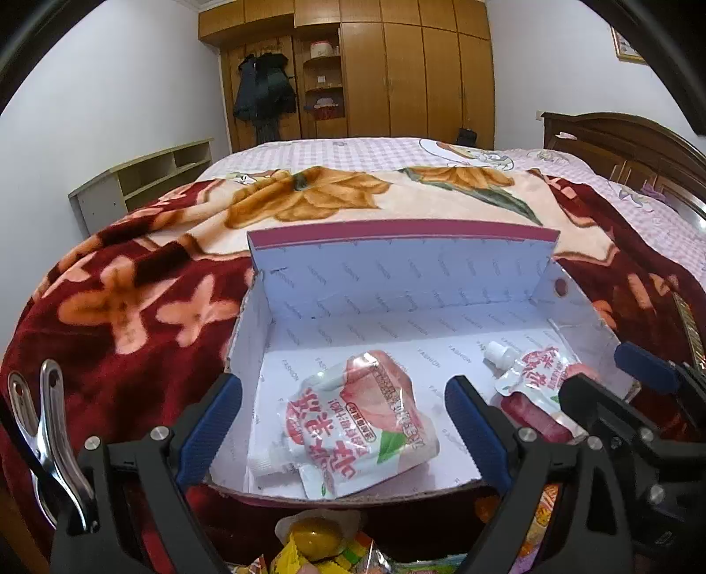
Query: How far away does the point at (226, 88) sit from the point where this was shot, in m?
Result: 2.26 m.
Query: For the point at (110, 305) and the point at (146, 122), which is farther from the camera?
Result: The point at (146, 122).
Query: Tell me whether the point at (325, 136) is closer to the camera than the point at (149, 482).
Result: No.
Query: Guess how far the point at (344, 118) is from the lens. Measure in m.
Result: 2.31 m.
Query: Depth of the point at (390, 121) from the viewer, in m?
Result: 2.21 m.
Query: The point at (146, 122) and the point at (110, 305): distance, in m?
Result: 1.98 m.
